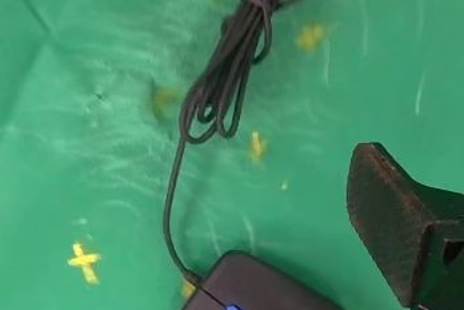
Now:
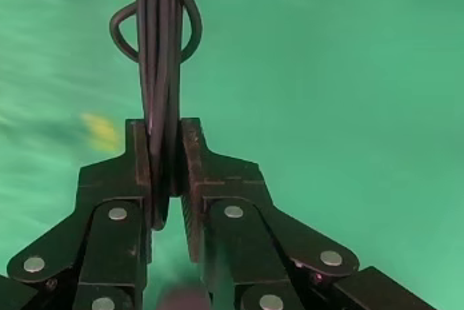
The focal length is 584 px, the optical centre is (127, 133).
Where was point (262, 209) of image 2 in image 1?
on the gripper
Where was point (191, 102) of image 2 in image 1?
[324, 151]
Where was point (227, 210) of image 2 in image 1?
on the gripper
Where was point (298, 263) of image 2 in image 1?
on the gripper
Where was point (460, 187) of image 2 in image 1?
out of view
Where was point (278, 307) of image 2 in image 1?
on the gripper
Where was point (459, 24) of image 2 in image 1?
out of view
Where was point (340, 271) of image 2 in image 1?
on the gripper
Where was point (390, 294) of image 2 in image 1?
on the gripper
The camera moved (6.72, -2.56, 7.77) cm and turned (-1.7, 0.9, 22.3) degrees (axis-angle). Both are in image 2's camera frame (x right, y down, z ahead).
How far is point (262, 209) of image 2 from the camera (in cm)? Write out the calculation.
In image 1: it moves with the camera, so can't triangulate
Depth by eye ≈ 11.7 cm
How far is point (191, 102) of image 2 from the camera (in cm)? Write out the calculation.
In image 1: (324, 151)
Lens distortion: small
With the camera's turn undone = (324, 151) rotated by (1.7, -0.9, -22.3) degrees = (303, 60)
Disparity in x = 303 - 191 = 112 px
Pixels from centre = 303 - 127 = 176 px
Depth = (focal length · move right - pixels from centre · move ahead) / disparity = (584 · 6.72 - 176 · 7.77) / 112 = (3924.48 - 1367.52) / 112 = 2556.96 / 112 = 22.8 cm
